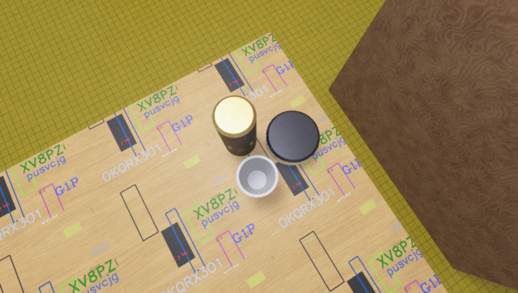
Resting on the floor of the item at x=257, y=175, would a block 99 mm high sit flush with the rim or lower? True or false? False
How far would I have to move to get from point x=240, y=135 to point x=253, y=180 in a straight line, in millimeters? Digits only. 133
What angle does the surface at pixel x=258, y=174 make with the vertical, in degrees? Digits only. 89
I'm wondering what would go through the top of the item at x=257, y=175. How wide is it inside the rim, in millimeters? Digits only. 51
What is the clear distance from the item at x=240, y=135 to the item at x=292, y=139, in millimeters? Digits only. 15
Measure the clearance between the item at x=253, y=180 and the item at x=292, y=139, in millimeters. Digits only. 20
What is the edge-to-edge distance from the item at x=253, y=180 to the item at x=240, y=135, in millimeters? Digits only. 15
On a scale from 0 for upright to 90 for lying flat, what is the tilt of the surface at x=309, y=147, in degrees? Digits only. 90
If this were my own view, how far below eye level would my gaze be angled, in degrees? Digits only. 78
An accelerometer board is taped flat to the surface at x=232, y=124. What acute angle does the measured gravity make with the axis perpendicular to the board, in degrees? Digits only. 0
